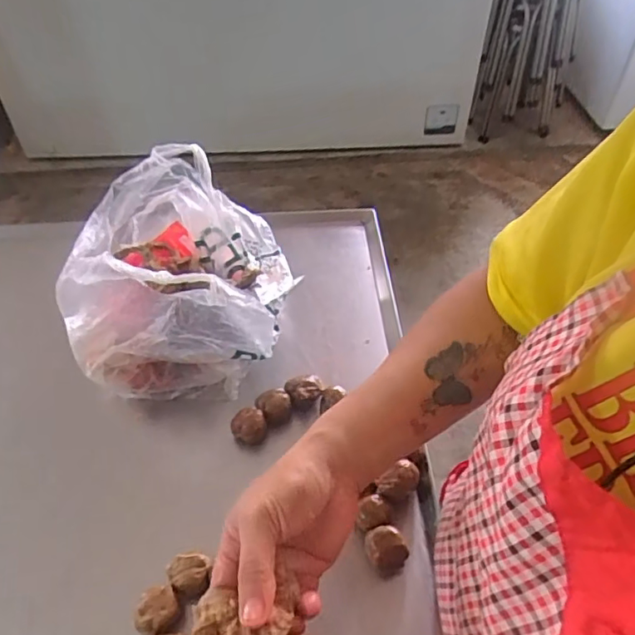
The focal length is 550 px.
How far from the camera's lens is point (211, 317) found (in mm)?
489

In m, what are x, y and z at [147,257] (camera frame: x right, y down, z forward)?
(-0.189, -0.067, 0.616)

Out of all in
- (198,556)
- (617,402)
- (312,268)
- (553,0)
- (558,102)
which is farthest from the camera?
(558,102)

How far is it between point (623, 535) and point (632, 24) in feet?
7.878

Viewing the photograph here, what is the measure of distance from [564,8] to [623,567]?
7.655ft

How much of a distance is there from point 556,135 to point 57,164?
2054 millimetres

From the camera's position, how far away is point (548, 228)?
34.3cm

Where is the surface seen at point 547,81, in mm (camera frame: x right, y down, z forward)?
(912, -936, 2194)

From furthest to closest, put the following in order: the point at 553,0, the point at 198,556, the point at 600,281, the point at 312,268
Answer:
the point at 553,0, the point at 312,268, the point at 198,556, the point at 600,281

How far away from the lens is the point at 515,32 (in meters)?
2.102

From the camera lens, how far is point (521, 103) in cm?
225.3

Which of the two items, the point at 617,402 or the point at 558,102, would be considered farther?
the point at 558,102

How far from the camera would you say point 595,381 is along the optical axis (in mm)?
235

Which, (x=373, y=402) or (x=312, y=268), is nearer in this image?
(x=373, y=402)

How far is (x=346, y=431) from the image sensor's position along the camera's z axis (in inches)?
14.71

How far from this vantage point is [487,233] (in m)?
2.046

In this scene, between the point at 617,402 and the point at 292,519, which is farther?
the point at 292,519

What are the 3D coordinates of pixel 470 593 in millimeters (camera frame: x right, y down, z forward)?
(91, 163, 327)

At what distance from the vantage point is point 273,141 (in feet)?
7.373

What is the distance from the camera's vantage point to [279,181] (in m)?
2.235

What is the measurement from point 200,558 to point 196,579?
16 millimetres

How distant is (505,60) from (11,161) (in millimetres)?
2008

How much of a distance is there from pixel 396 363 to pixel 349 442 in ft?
0.224
